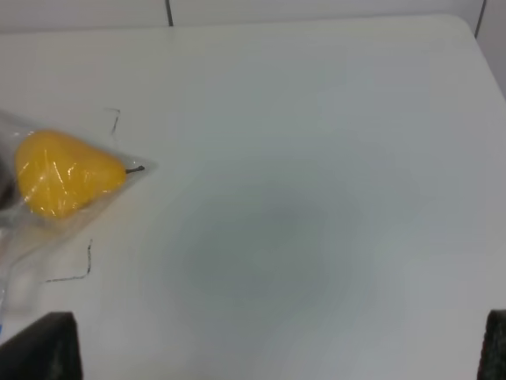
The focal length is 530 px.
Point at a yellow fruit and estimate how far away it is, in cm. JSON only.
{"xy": [63, 173], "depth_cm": 47.0}
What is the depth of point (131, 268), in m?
0.46
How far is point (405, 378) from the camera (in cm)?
38.5
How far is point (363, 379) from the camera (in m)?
0.39
